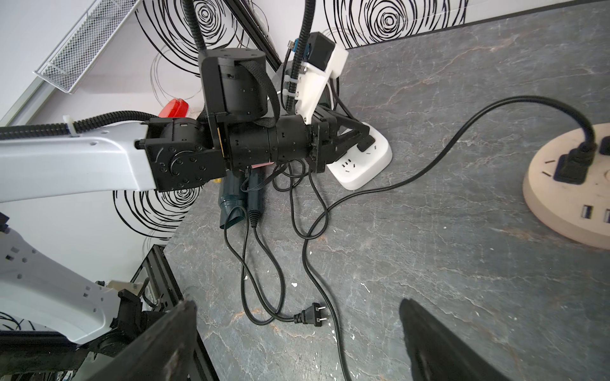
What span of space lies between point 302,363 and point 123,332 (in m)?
0.311

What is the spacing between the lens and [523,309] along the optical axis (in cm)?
20.1

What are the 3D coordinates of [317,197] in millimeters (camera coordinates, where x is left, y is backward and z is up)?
(-35, -394, -14)

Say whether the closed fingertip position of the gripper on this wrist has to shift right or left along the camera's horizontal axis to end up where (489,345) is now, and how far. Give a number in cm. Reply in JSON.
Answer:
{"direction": "right", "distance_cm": 18.2}

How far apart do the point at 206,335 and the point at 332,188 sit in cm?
35.7

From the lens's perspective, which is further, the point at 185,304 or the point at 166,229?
the point at 166,229

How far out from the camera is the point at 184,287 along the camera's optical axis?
0.510 m

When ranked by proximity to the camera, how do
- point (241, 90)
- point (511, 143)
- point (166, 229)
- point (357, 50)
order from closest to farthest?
1. point (241, 90)
2. point (511, 143)
3. point (357, 50)
4. point (166, 229)

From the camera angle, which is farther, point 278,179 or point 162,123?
point 278,179

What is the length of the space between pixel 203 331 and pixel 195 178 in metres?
0.329

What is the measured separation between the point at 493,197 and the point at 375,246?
147mm

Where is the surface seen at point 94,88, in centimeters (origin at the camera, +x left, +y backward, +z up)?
(50.1, -52.0, 23.1)

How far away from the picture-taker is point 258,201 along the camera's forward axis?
0.462m

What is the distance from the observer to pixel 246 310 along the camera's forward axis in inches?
14.83

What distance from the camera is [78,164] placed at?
0.198 metres

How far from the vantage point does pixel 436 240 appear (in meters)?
0.265

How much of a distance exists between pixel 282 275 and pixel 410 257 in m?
0.205

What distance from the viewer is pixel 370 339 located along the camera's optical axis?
0.259m

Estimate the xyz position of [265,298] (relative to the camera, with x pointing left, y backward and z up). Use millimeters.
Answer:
(58, -369, -177)

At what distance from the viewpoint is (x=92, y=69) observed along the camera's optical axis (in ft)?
1.678

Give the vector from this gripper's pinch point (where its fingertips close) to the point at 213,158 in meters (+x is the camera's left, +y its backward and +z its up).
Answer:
(0.096, -0.143, 0.083)

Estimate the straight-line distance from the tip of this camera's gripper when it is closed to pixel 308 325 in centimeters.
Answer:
25.2

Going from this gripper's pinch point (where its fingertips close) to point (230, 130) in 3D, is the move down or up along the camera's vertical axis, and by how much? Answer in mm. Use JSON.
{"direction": "up", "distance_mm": 116}

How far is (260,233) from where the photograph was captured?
0.444 metres

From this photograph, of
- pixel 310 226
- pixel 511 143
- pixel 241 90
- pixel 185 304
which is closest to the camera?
pixel 185 304

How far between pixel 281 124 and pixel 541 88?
336mm

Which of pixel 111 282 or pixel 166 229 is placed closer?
pixel 111 282
